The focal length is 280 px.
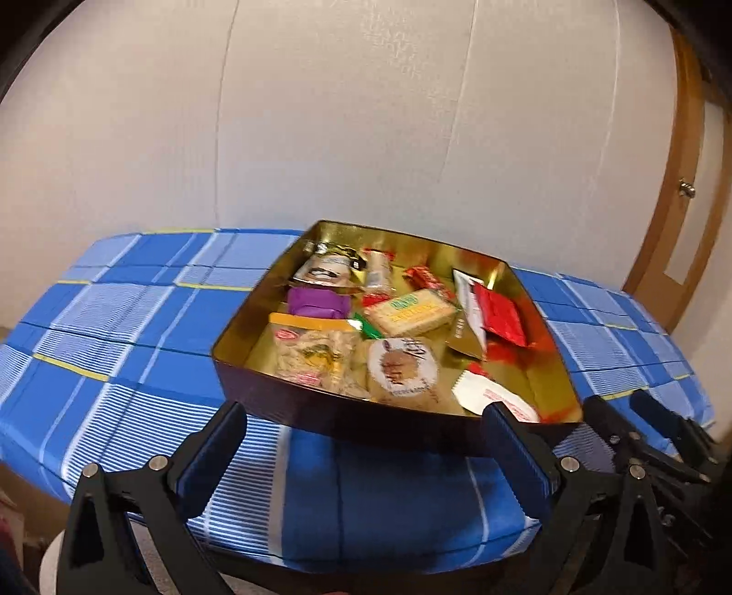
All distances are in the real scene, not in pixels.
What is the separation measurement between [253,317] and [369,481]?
0.151m

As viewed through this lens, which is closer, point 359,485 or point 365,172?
point 359,485

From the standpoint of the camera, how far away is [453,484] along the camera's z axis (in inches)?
6.20

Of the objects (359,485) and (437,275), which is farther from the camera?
(437,275)

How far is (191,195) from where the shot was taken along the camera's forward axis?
39.7 centimetres

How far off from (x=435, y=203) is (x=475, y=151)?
12.8cm

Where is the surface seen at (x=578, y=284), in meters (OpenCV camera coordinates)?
(0.490, -0.076, 0.503)

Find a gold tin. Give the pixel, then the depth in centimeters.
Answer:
(238, 333), 19.2 centimeters

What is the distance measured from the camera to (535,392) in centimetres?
23.2

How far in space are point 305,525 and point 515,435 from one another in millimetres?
123

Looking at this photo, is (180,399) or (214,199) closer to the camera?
(180,399)

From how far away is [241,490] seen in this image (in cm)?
13.2

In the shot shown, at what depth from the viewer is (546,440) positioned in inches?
6.22

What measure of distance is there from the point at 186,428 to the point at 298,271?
0.210m

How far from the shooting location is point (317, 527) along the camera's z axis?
0.407ft

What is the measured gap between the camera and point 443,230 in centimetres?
49.6

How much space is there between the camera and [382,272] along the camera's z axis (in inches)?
12.75

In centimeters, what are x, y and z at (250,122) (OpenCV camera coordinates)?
(-18.4, -31.3, 34.4)
